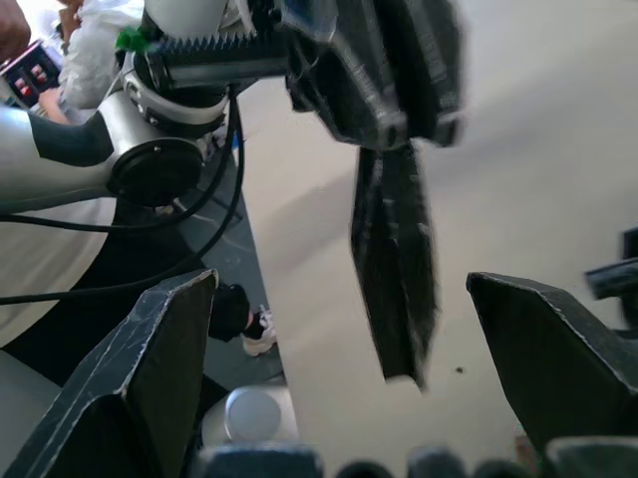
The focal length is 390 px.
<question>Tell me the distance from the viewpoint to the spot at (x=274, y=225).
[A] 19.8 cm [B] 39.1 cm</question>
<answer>B</answer>
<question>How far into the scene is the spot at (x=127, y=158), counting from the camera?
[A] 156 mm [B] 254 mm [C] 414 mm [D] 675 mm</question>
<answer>B</answer>
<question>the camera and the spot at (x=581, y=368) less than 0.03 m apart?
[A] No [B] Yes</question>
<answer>A</answer>
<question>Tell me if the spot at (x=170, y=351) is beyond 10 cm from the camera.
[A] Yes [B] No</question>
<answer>B</answer>
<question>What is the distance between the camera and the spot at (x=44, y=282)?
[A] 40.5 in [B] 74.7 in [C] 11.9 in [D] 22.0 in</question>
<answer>D</answer>
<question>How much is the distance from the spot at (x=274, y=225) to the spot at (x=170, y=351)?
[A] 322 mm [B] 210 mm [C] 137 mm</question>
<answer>A</answer>
